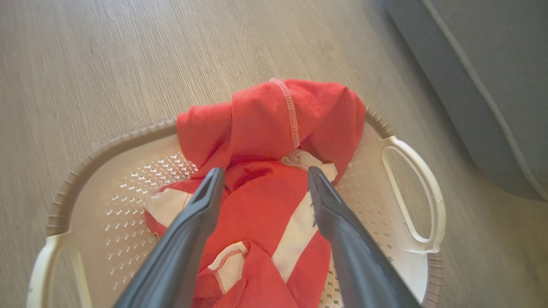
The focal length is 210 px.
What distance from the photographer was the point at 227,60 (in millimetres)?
359

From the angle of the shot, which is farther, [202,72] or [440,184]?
[440,184]

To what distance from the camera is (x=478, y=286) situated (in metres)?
0.36

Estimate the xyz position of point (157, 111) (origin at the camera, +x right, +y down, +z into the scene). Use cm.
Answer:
(-17.3, -5.5, 31.6)

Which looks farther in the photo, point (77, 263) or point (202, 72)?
point (202, 72)

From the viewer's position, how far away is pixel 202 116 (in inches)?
6.60

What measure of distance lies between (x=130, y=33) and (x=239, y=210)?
34.0cm

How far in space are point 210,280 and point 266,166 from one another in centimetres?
13.6

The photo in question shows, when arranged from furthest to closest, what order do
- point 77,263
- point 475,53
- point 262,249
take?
point 475,53, point 262,249, point 77,263

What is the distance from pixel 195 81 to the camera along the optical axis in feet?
1.11

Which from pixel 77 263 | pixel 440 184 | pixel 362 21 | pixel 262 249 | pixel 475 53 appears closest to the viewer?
pixel 77 263

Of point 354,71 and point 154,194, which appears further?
point 354,71

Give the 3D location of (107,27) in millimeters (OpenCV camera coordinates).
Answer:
(-268, -195, 330)

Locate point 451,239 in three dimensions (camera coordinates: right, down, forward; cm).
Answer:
(32.7, 16.8, 36.9)

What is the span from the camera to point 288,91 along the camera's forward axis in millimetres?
181

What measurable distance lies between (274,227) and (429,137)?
1.245ft

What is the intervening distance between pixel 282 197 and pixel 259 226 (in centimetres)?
4.0

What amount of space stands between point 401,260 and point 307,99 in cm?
19.2

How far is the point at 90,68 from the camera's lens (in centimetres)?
31.0

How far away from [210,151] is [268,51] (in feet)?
0.84

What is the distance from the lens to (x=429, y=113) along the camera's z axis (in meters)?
0.42

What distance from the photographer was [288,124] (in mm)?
188

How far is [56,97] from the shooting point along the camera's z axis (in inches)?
11.46
